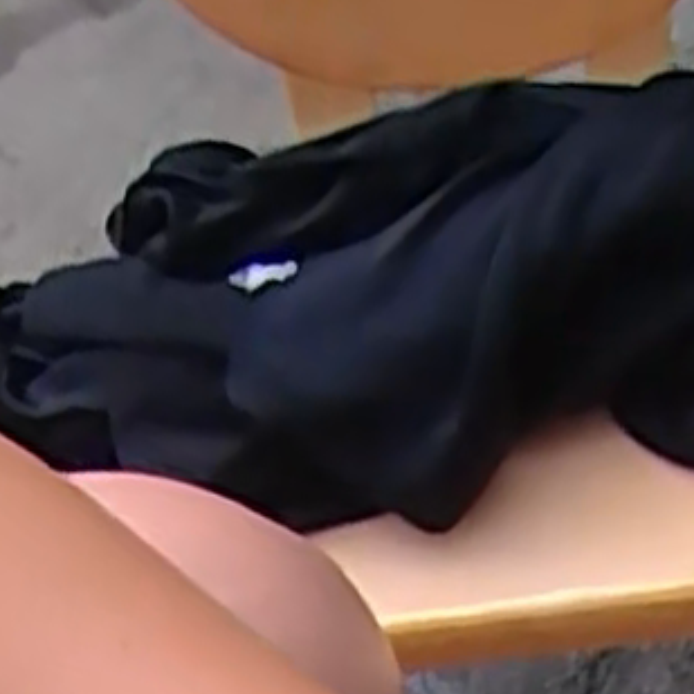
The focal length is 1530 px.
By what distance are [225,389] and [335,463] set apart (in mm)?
51

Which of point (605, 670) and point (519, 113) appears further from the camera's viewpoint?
point (605, 670)

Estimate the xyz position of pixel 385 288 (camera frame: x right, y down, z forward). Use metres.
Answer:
(0.013, -0.019, 0.512)

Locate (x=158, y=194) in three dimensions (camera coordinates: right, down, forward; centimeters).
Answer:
(-6.9, -5.6, 58.3)

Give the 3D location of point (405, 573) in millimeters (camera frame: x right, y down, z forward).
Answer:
(20, 77, 519)

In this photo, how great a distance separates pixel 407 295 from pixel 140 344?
0.111 meters

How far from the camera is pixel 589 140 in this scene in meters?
0.536

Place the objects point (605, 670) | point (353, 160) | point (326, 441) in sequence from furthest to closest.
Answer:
point (605, 670)
point (353, 160)
point (326, 441)

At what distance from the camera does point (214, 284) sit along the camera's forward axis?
568 mm

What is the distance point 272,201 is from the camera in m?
0.573

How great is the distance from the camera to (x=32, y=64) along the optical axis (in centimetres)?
122.8

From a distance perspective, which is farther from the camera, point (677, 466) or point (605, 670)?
point (605, 670)

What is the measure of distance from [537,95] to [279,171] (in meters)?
0.098

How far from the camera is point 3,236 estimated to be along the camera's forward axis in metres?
1.197

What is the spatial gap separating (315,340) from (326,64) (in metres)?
0.182

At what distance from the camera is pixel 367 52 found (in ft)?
2.130

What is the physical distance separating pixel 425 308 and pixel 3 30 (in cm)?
86.7

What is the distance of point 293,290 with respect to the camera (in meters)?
0.548

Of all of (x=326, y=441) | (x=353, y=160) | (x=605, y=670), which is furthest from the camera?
(x=605, y=670)

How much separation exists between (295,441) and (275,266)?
72 mm

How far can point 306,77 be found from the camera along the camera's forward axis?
676 millimetres

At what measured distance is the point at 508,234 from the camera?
511 mm
